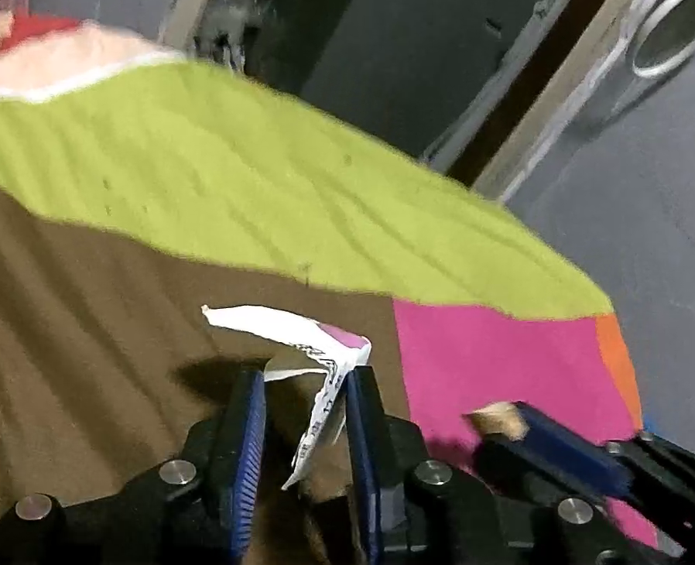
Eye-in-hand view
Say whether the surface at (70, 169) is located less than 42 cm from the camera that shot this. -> yes
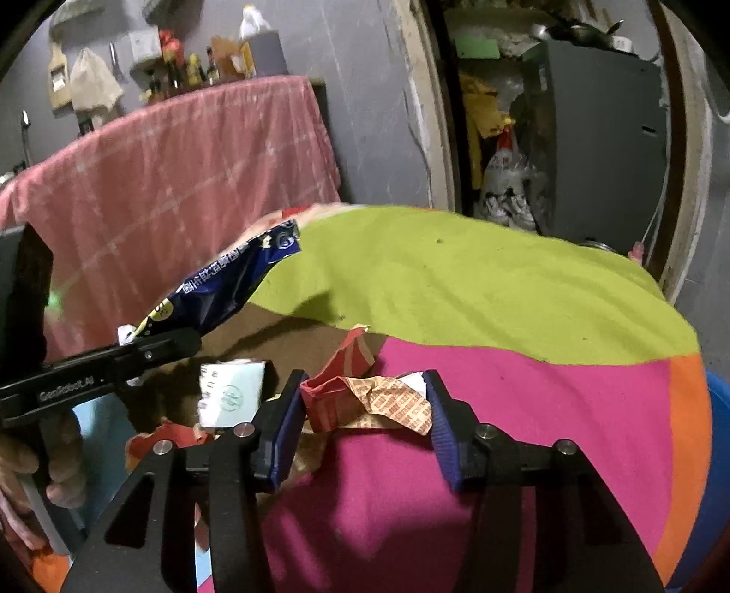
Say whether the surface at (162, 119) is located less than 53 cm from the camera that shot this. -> yes
